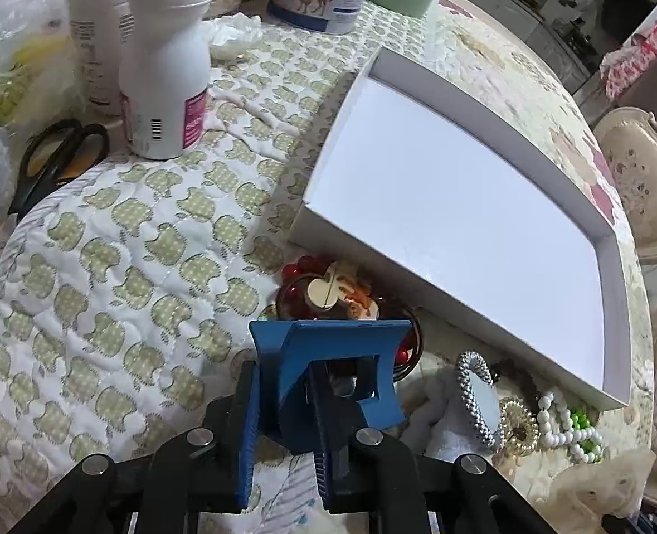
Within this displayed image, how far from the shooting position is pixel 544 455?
19.3 centimetres

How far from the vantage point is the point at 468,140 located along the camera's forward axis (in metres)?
0.29

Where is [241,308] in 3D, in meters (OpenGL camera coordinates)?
(-0.042, -0.020, -0.161)

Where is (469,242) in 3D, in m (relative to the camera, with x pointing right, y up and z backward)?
(0.102, 0.019, -0.233)

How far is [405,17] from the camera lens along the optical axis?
0.41 meters

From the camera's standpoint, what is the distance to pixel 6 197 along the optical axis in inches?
4.97

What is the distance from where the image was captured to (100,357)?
127mm

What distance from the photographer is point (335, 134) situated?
19.4cm

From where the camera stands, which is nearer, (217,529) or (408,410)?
(217,529)

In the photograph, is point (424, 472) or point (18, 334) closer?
point (424, 472)

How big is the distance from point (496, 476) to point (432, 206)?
0.20m

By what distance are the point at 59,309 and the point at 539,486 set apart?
0.33m

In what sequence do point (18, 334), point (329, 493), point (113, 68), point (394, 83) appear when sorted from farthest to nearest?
1. point (394, 83)
2. point (113, 68)
3. point (18, 334)
4. point (329, 493)

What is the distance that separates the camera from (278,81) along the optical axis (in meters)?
0.24

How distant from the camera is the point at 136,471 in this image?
6.0 centimetres

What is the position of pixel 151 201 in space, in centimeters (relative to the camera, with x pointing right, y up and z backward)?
(-8.6, 3.4, -15.2)

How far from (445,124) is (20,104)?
1.095 ft

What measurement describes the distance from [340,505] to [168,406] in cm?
10.1

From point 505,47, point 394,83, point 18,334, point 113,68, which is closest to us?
point 18,334

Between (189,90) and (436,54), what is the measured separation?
1.169 ft

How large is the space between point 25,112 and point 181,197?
0.13 metres

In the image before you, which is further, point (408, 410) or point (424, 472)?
point (408, 410)

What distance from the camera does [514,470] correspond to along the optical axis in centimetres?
17.9
